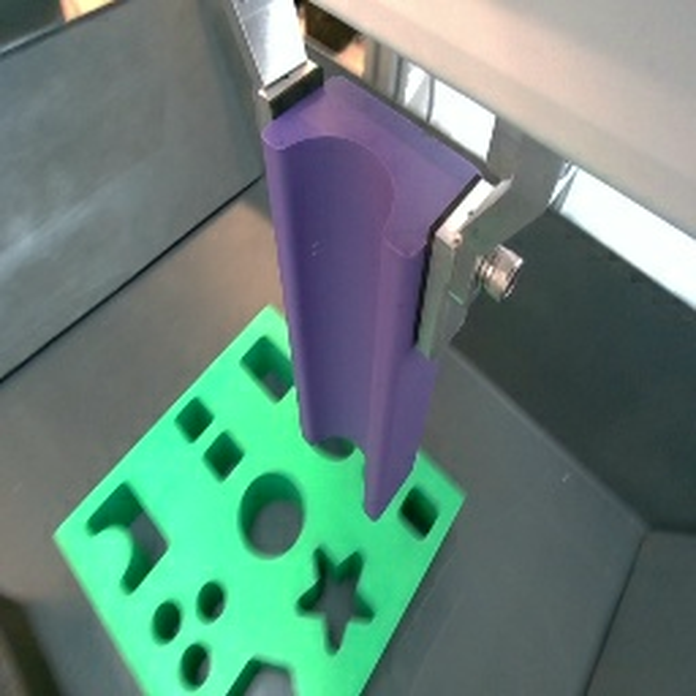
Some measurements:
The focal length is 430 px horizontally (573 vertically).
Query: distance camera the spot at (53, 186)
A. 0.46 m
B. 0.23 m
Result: A
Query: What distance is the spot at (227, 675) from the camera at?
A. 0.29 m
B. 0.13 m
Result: A
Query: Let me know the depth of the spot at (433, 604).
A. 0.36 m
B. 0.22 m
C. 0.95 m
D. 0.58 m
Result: A
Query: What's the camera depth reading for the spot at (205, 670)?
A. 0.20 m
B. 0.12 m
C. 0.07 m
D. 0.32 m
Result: D
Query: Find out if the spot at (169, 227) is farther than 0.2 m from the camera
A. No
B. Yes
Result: B
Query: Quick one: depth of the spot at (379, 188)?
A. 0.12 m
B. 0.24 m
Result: A
